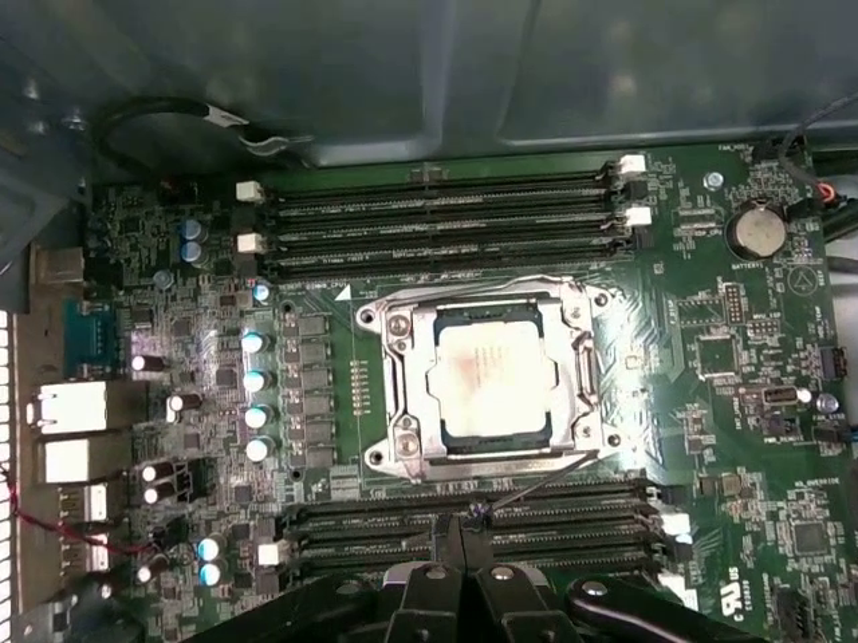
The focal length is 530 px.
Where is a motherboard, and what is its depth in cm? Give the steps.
Pixel: (365, 351)
Edge pixels: (109, 392), (842, 392)
Span in pixels = 842 - 109 = 733 px
Physical span ~ 28.5 cm
Distance from the camera = focal length * physical span / span in pixels = 530 * 28.5 / 733 = 20.6 cm
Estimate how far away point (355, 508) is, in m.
0.206
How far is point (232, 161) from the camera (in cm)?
21.1
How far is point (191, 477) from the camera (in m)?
0.201
